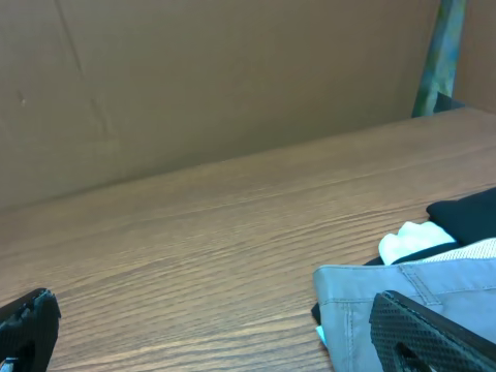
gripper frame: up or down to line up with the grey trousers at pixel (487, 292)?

Down.

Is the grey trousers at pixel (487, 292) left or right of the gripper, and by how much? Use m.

0.206 meters right.

